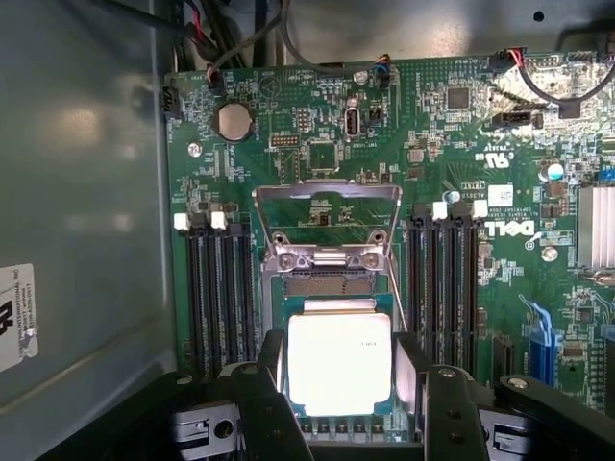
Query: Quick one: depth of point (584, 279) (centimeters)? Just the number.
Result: 20.3
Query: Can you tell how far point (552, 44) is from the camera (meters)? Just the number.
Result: 0.209
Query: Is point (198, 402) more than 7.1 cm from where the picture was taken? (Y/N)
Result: Y
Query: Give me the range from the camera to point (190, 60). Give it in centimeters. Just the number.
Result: 22.5
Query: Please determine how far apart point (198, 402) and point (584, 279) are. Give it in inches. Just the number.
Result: 8.2
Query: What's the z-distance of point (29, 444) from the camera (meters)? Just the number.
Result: 0.118
